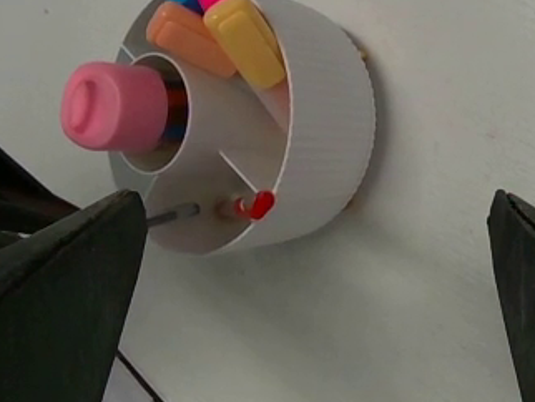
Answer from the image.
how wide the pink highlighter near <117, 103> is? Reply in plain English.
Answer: I'd put it at 50 mm.
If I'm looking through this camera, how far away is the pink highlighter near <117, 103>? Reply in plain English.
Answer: The pink highlighter near <117, 103> sits about 293 mm away.
